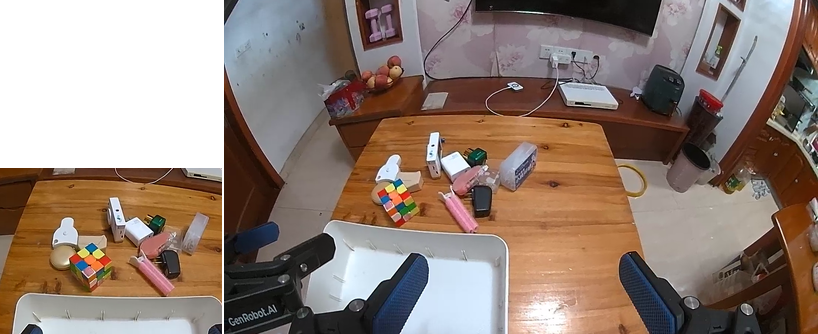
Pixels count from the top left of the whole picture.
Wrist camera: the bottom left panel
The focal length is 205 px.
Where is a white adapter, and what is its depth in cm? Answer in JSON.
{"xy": [137, 231], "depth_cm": 43.2}
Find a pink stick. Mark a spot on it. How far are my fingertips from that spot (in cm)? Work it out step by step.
Where the fingertips would meet: at (123, 322), depth ~ 13.1 cm
Pink stick: at (153, 275), depth ~ 38.8 cm
Ahead = object depth - fingertip depth = 38.8 - 13.1 = 25.7 cm
Right of the fingertips ~ 5.7 cm
Down from the fingertips ~ -2.2 cm
Straight-line distance = sqrt(ahead**2 + right**2 + down**2) = sqrt(25.7**2 + 5.7**2 + (-2.2)**2) = 26.4 cm
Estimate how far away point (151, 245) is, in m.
0.41
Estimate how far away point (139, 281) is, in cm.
40.2
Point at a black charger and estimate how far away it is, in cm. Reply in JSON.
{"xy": [171, 264], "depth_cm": 40.2}
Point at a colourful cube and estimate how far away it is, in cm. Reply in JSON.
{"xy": [90, 265], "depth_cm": 34.6}
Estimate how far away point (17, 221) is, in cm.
112.1
